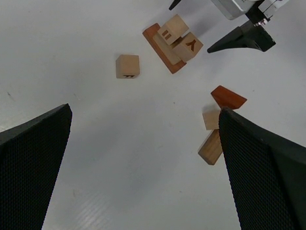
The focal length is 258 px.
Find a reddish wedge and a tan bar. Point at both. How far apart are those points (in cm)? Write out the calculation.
Reddish wedge: at (228, 97), depth ≈ 46.1 cm
Tan bar: at (210, 147), depth ≈ 43.1 cm
Offset in the image plane ≈ 9.0 cm
Depth offset = 46.1 − 43.1 = 3.0 cm
Straight-line distance = √(offset in the image plane² + depth offset²) = √(9.0² + 3.0²) = 9.5 cm
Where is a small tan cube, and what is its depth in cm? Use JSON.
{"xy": [211, 119], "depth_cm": 43.6}
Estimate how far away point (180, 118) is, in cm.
43.9
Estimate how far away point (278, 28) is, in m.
0.593
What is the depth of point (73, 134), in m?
0.365
